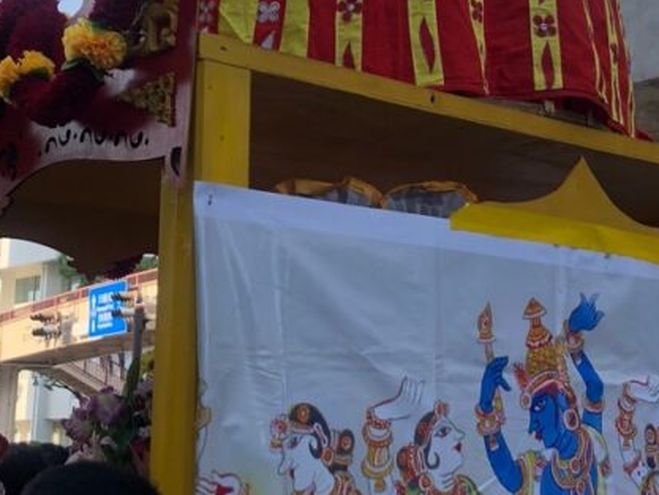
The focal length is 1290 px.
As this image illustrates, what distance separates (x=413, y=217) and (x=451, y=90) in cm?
75

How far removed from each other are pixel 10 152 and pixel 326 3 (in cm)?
126

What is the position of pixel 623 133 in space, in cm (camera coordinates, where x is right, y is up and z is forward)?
(122, 47, 532)

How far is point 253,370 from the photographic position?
371 centimetres

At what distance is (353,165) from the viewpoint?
5249mm

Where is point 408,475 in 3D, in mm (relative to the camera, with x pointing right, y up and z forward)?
(240, -686, 3990)

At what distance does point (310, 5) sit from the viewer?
15.1 ft

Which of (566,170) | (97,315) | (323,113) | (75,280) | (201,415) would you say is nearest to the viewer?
(201,415)

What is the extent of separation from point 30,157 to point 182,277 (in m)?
1.12

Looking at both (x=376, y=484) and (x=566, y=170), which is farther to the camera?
(x=566, y=170)

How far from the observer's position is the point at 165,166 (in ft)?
12.5

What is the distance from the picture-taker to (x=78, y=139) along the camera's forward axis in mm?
4264

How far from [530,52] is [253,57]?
149 centimetres

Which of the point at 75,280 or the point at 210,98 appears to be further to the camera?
the point at 75,280

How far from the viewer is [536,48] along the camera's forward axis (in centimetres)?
496

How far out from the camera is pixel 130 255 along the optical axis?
6383 millimetres

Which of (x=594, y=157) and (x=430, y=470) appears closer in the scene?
(x=430, y=470)

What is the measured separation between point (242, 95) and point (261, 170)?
1.70 m

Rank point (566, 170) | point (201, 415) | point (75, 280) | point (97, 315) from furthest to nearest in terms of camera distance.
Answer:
1. point (75, 280)
2. point (97, 315)
3. point (566, 170)
4. point (201, 415)

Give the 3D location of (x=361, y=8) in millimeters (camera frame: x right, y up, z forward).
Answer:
(116, 876, 4666)

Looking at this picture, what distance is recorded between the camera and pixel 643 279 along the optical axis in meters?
4.90

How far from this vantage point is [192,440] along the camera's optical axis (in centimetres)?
359

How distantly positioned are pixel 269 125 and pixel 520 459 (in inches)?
57.8
